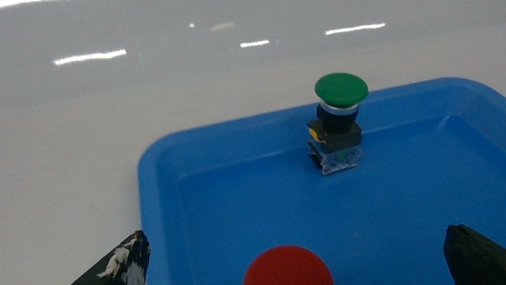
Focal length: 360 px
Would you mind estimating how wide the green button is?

Something like 0.038 m.

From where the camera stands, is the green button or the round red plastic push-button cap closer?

The round red plastic push-button cap is in front.

